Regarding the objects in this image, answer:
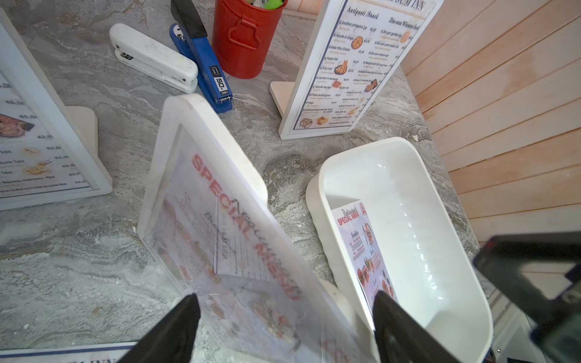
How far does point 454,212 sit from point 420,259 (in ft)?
0.629

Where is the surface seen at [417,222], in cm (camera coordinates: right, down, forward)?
(25.8, 6.7, 39.7)

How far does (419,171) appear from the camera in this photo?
14.79 inches

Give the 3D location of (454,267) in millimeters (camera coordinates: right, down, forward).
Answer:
(306, 137, 366)

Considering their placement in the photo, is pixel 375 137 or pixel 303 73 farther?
pixel 375 137

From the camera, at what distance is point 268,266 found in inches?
3.79

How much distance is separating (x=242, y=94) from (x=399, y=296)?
42.6cm

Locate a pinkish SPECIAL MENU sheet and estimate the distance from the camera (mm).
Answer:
[220, 195], 95 mm

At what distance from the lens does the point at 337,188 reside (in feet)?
1.204

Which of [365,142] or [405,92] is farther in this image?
[405,92]

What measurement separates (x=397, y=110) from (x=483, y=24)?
0.252 metres

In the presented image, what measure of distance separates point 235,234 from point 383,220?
360 mm

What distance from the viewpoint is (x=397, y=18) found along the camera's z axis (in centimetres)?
24.4

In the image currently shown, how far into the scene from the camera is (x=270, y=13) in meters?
0.260

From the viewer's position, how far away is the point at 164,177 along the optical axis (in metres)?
0.123

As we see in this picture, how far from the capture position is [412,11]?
24.3cm

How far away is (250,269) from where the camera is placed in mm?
108

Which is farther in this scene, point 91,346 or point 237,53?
point 237,53
